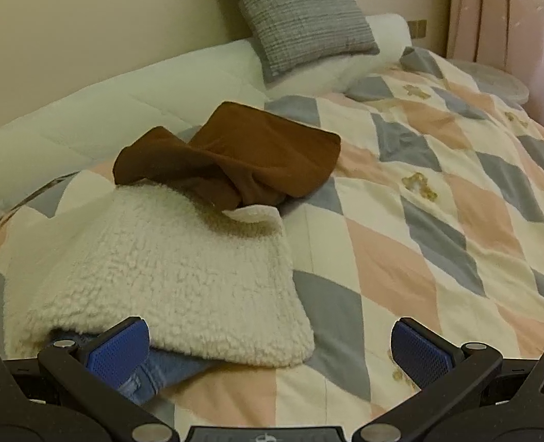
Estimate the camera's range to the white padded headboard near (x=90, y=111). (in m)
Roughly 0.713 metres.
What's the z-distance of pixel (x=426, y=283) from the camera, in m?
Looks like 0.511 metres.
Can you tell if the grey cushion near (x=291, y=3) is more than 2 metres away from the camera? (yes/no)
no
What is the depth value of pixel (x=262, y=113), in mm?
The camera is 714 millimetres from pixel (x=262, y=113).
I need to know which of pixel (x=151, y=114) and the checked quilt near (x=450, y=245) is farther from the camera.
I'd go with pixel (x=151, y=114).
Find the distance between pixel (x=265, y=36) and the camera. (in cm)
Looks like 85.8 centimetres.
